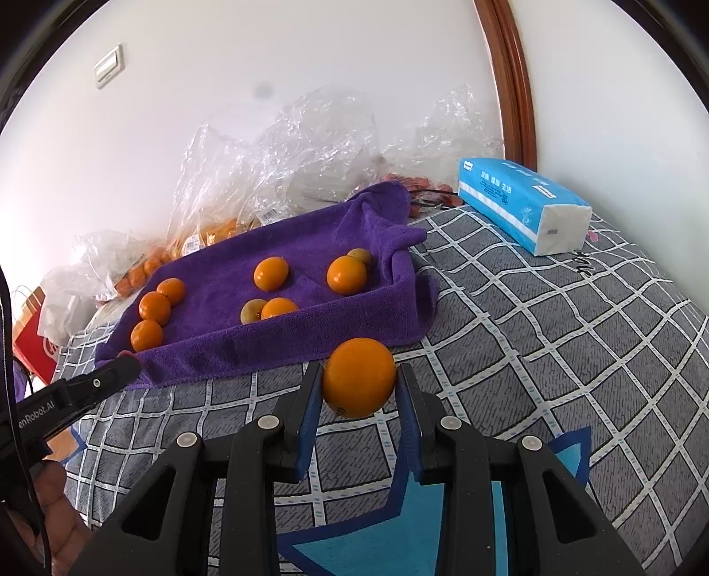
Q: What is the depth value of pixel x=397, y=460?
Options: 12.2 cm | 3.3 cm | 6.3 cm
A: 12.2 cm
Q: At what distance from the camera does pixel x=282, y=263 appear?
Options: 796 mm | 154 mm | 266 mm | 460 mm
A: 266 mm
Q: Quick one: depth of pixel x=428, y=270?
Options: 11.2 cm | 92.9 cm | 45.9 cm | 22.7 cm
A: 22.7 cm
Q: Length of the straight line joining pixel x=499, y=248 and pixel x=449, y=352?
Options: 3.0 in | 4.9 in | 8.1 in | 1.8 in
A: 4.9 in
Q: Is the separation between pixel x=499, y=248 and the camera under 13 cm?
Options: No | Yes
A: No
